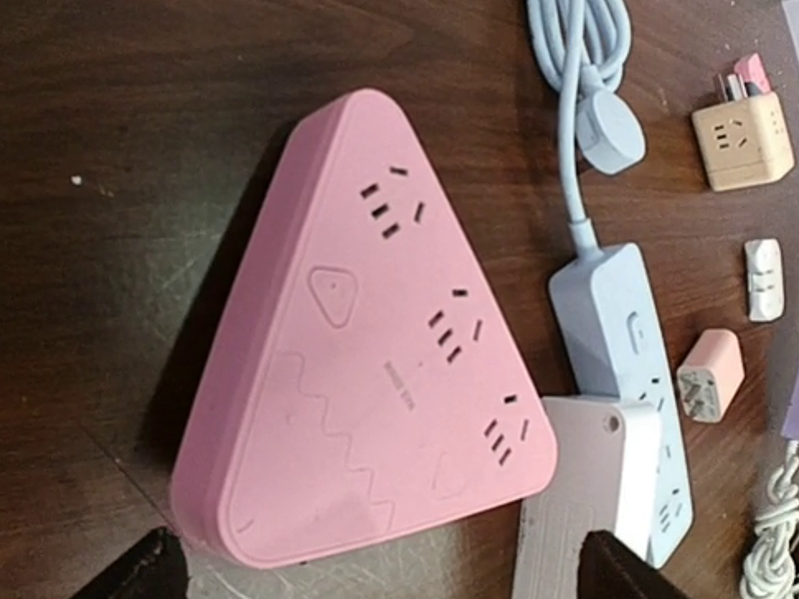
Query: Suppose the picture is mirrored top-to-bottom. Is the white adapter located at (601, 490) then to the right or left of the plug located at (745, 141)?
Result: left
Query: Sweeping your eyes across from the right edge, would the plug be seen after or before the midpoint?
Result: before
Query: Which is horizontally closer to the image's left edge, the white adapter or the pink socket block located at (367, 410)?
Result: the pink socket block
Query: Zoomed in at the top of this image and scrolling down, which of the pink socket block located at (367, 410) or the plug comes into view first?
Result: the plug
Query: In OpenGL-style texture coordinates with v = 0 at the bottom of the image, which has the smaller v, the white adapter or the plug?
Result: the white adapter
